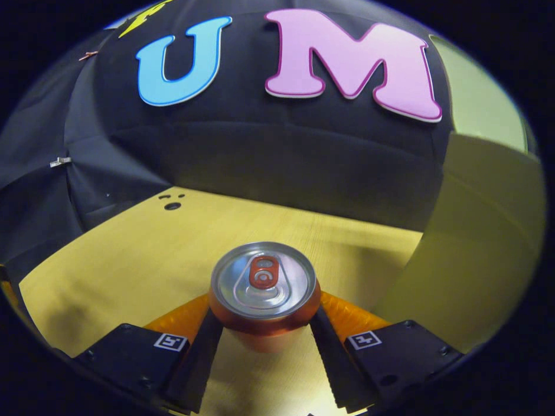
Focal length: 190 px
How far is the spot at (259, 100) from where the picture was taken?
About 0.337 meters

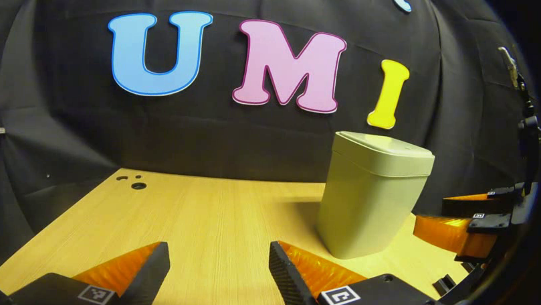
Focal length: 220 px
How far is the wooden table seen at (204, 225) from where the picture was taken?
About 0.489 meters

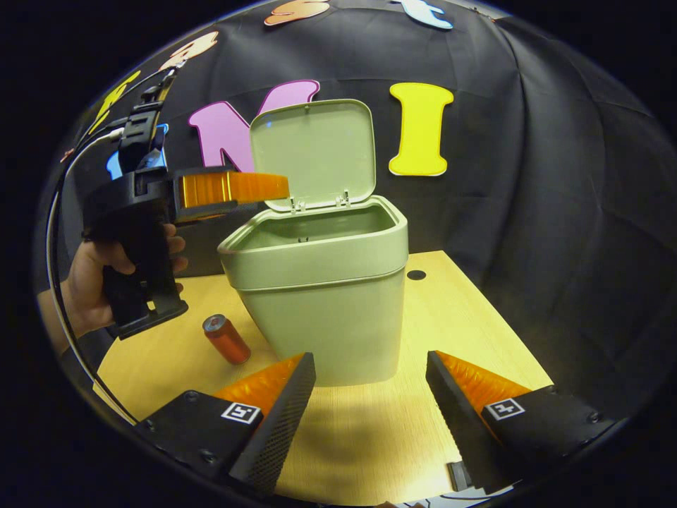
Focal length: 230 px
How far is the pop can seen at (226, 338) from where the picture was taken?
About 0.356 meters

